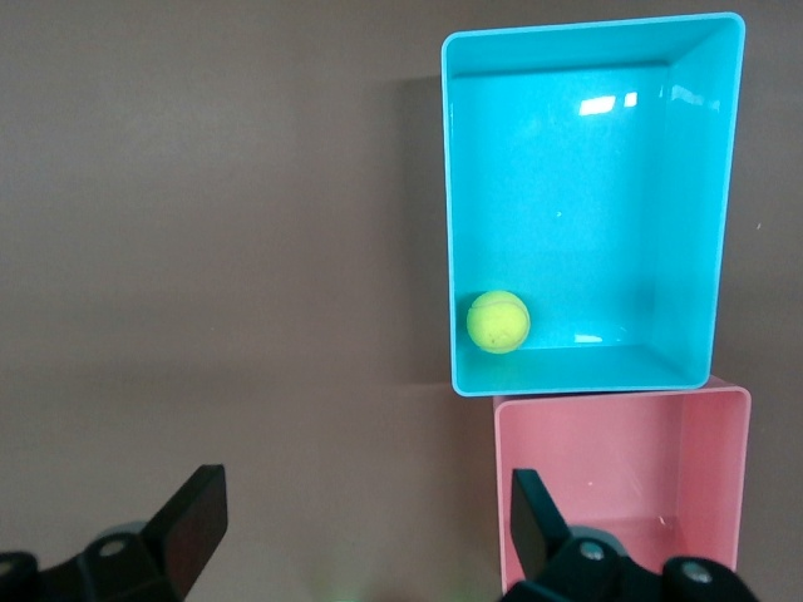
Q: I need to center on the blue bin seen at column 586, row 371. Shift left or right? Reply in plain English.
A: The blue bin seen at column 586, row 371? right.
Q: Compute the distance along the gripper's forward axis from the finger tips to the blue bin seen at column 586, row 371. Reply in plain English.
A: About 326 millimetres, forward only.
